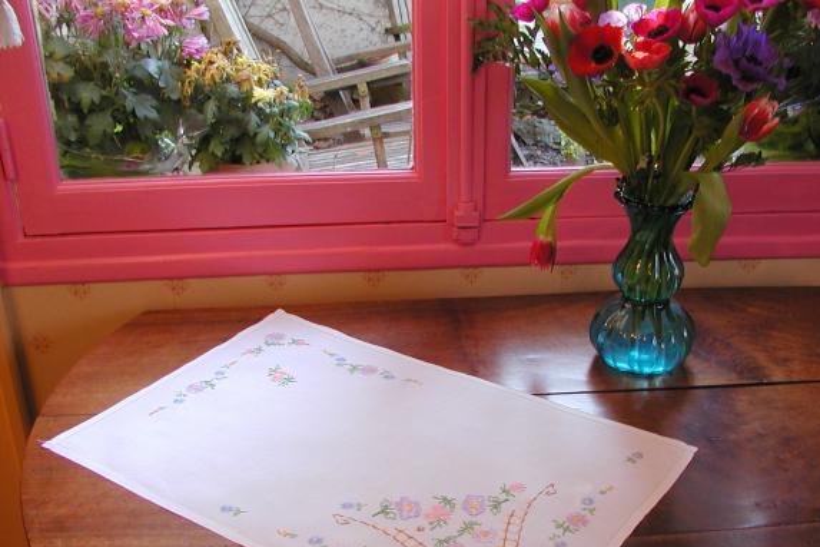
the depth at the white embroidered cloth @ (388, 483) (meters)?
1.284 m
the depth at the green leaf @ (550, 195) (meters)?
1.437 m
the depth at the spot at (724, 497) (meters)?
1.272 m
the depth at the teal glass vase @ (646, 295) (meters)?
1.462 m
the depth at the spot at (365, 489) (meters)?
1.274 m
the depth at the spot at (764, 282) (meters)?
1.782 m
